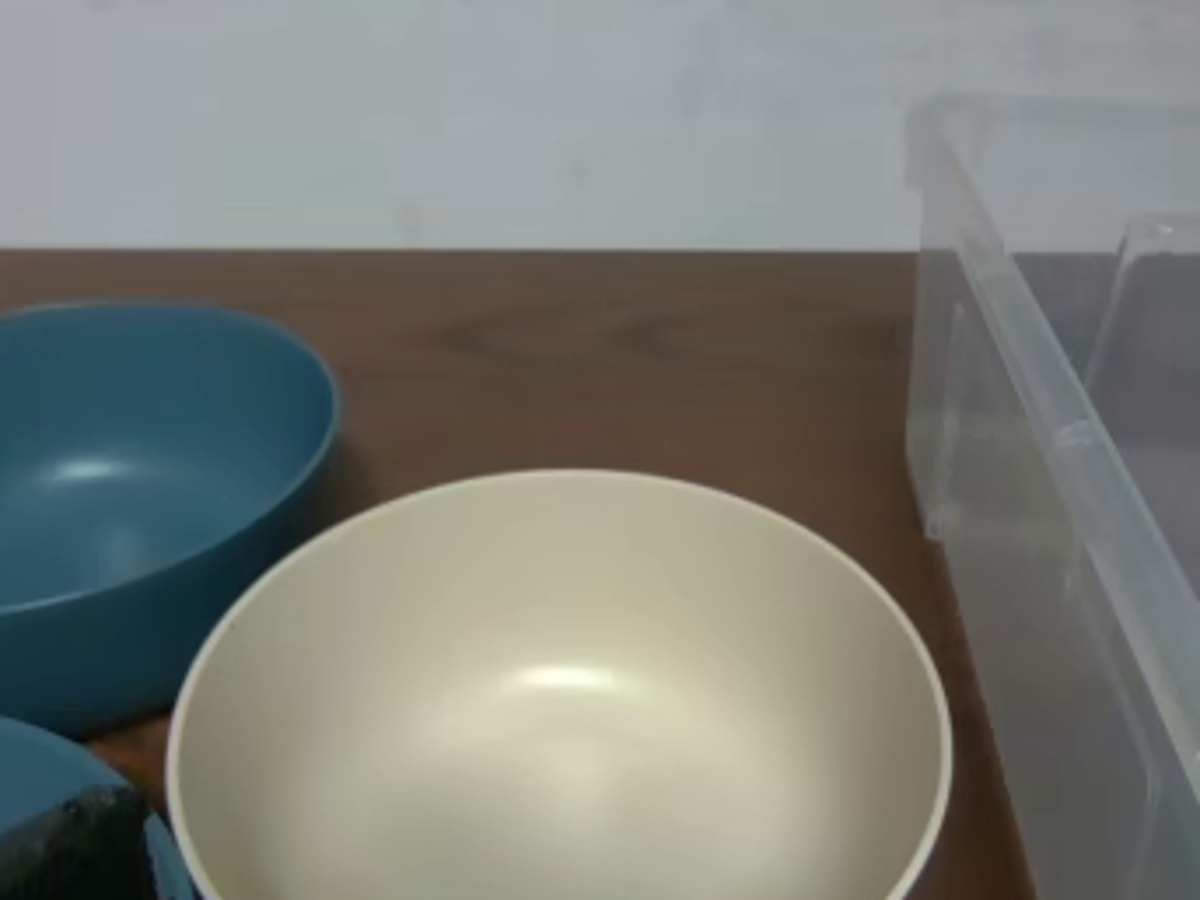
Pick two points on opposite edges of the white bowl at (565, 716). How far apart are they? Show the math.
Physical size ≈ 16.1 cm
Opposite edges: (169, 768), (949, 768)
Apparent size = 949 − 169 = 780 px
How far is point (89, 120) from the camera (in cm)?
56.1
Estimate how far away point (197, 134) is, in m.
0.57
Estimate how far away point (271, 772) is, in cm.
26.8
